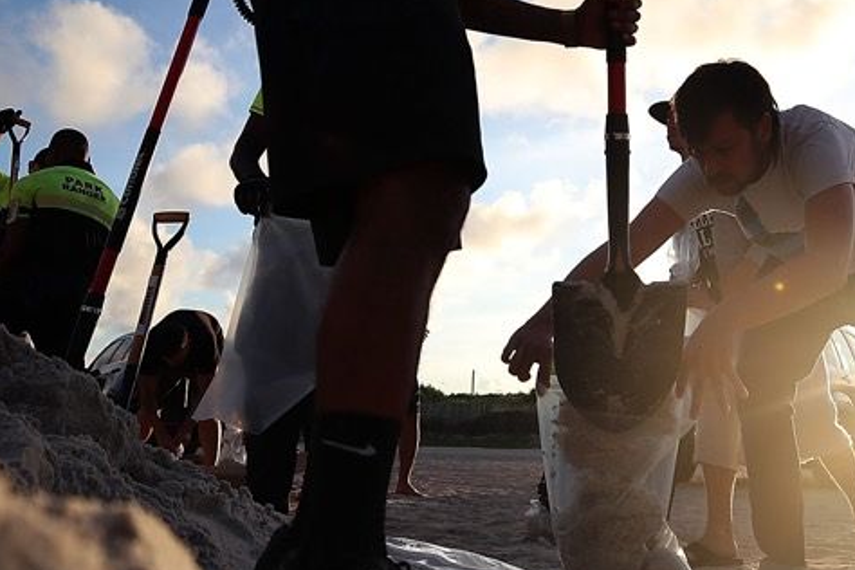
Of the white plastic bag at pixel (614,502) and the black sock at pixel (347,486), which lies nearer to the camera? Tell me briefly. The black sock is nearer the lens.
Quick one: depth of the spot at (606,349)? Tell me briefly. Roughly 2.33m.
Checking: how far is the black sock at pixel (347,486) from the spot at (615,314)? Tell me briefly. They're about 0.85m apart.
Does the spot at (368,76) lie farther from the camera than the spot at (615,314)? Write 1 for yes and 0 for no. 0
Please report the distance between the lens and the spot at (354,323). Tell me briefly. The depth is 1.69m.
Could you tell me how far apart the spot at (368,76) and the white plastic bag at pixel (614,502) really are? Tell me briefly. I'd say 1.10m.
